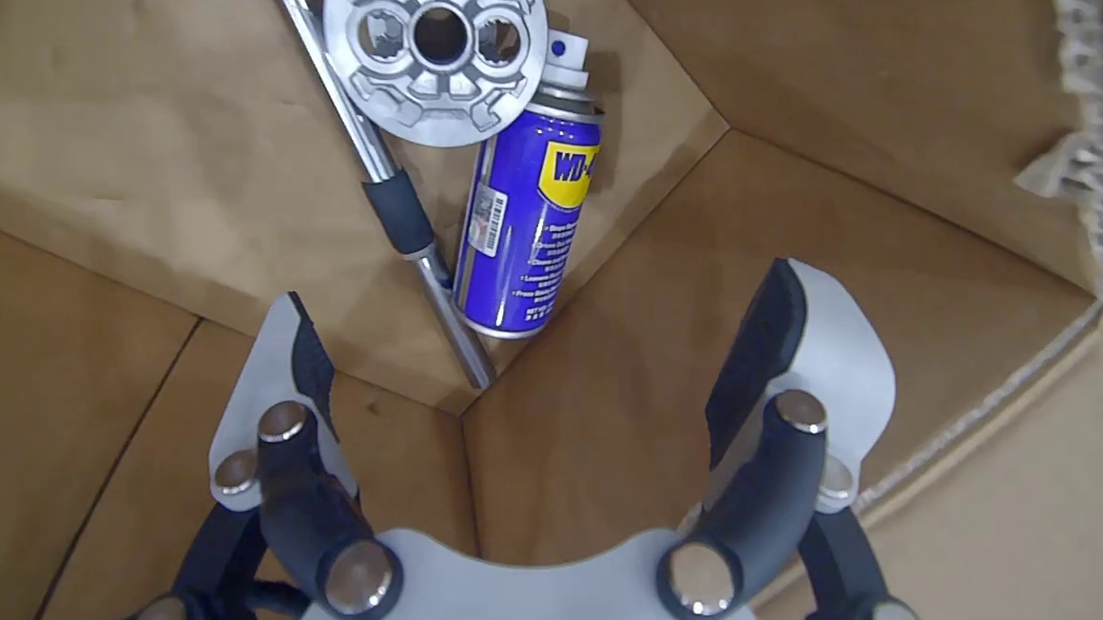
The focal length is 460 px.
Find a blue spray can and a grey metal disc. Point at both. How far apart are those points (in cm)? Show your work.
Blue spray can: pixel (532, 172), depth: about 16.0 cm
Grey metal disc: pixel (435, 19), depth: about 12.3 cm
Gap across the image: about 4.5 cm
Depth gap = 16.0 - 12.3 = 3.7 cm
Total distance = sqrt(gap across the image^2 + depth gap^2) = sqrt(4.5^2 + 3.7^2) = 5.8 cm
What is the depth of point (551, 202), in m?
0.167
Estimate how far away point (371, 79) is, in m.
0.121
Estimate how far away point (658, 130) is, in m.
0.209
